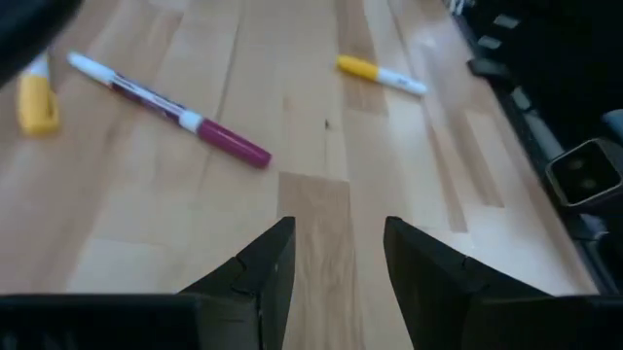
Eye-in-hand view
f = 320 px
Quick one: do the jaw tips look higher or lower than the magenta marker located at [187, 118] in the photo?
lower
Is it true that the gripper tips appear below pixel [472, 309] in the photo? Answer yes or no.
no
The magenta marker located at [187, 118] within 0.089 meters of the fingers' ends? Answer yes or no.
no
